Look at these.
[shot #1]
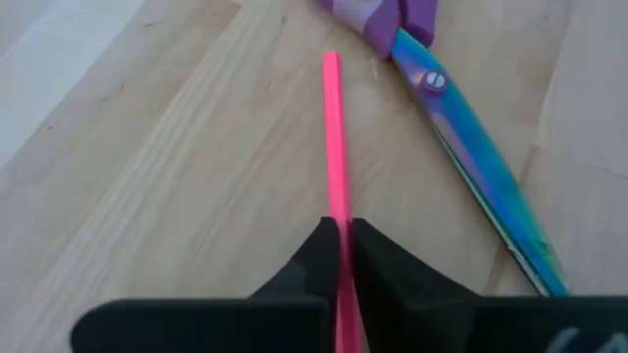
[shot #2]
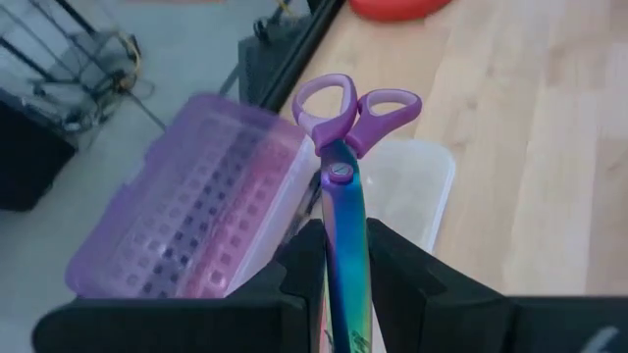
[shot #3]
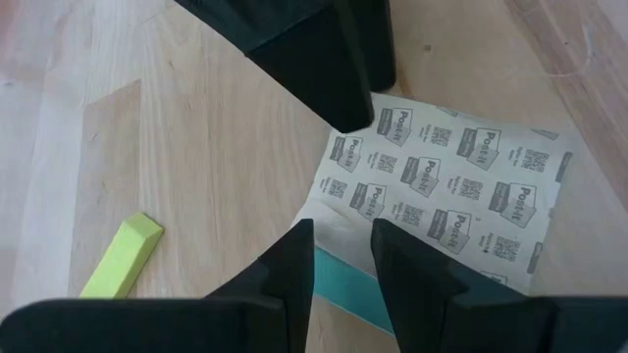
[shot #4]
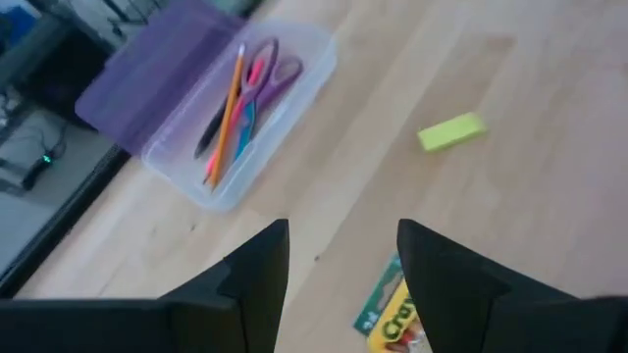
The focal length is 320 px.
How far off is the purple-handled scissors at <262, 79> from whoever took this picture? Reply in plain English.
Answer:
Somewhere near 356 mm.
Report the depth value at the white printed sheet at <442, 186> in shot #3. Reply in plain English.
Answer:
Its depth is about 109 mm.
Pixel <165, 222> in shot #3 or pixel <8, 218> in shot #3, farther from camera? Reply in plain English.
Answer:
Pixel <8, 218> in shot #3 is the more distant one.
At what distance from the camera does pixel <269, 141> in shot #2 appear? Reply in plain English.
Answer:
333 mm or so.
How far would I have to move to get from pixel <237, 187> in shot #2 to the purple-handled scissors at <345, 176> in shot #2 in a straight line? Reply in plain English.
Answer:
They're about 217 mm apart.
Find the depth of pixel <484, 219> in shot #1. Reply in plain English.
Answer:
I'd say 97 mm.
